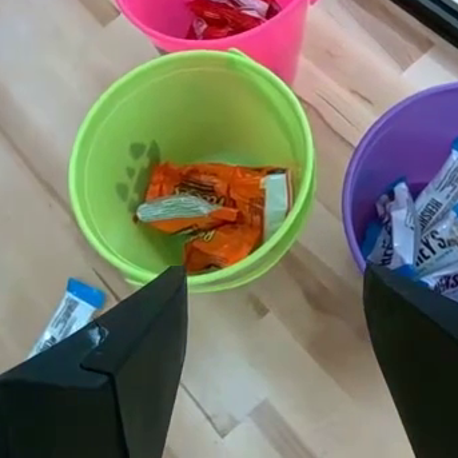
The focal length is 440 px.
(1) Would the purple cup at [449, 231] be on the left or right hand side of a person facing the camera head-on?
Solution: Left.
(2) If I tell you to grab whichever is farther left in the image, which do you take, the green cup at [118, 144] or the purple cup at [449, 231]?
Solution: The green cup.
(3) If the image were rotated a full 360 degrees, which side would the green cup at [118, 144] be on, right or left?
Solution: Left.
